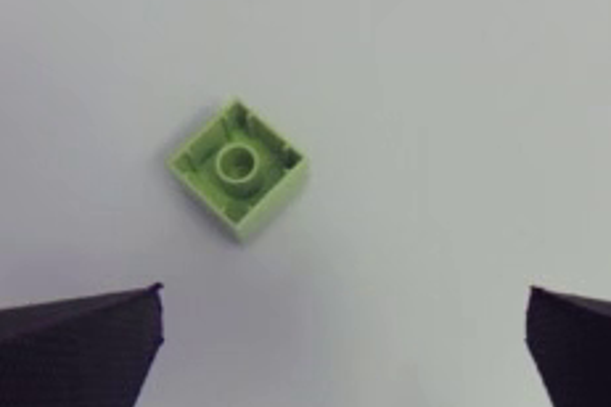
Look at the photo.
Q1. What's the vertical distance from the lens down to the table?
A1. around 19 centimeters

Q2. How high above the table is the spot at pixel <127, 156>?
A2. around 0 centimeters

